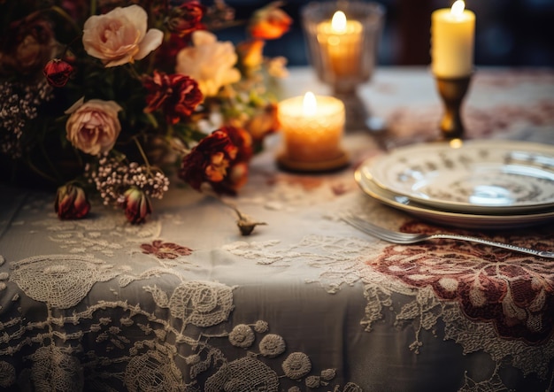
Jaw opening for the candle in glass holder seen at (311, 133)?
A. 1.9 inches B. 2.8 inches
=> B.
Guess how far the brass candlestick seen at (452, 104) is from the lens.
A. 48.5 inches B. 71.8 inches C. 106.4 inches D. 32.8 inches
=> A.
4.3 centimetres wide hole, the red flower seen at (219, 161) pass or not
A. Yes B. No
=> B.
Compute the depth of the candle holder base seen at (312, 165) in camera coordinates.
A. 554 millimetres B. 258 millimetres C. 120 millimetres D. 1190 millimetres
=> D.
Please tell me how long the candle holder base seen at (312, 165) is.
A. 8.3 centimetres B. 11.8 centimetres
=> A.
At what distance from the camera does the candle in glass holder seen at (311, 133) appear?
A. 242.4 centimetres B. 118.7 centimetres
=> B.
